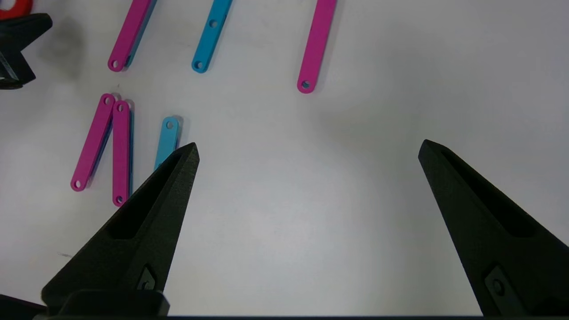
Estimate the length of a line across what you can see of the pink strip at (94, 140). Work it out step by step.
Real size ≈ 12.9 cm
Endpoints: (77, 191), (111, 94)
Apparent size = √((111 − 77)² + (191 − 94)²) = 103 px
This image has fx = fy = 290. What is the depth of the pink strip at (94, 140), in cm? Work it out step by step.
Distance = focal length × real size / apparent size = 290 × 12.9 / 103 = 36.3 cm
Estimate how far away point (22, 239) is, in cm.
39.0
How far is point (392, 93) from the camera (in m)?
0.308
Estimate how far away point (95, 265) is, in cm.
8.0
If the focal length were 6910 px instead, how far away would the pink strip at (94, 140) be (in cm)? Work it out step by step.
Distance = focal length × real size / apparent size = 6910 × 12.9 / 103 = 865.4 cm
